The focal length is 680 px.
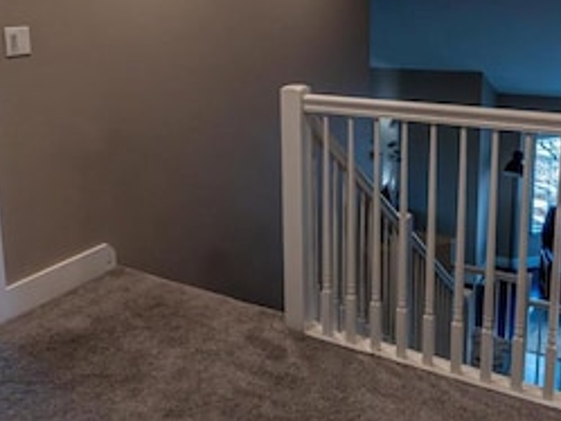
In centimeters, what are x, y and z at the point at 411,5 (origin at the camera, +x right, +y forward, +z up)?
(124, 631, 195)

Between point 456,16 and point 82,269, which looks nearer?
point 82,269

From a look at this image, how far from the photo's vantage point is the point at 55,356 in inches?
97.6

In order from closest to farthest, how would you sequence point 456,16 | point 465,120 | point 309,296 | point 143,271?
1. point 465,120
2. point 309,296
3. point 143,271
4. point 456,16

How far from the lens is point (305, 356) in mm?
2476

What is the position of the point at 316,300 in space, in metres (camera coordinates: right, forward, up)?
(0.14, 2.73, -0.34)

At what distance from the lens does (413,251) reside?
4.42m

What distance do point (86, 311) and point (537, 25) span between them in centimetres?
479

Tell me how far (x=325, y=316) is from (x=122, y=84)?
4.56 ft

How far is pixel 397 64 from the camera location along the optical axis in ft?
25.0

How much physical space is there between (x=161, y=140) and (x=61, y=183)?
65 cm

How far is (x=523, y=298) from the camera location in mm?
2203

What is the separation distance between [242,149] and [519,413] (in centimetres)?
229

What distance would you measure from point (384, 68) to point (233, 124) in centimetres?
439

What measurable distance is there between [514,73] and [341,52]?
295 cm

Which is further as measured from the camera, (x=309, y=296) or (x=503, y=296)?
(x=503, y=296)

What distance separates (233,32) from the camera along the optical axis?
3765mm

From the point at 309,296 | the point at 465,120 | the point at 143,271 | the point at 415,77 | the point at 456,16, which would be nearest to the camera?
the point at 465,120

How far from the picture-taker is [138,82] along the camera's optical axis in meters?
3.17

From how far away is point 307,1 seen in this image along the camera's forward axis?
437 cm

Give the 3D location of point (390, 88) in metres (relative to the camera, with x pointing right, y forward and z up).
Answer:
(1.32, 8.06, 1.47)

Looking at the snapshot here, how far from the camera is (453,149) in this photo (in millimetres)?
7795
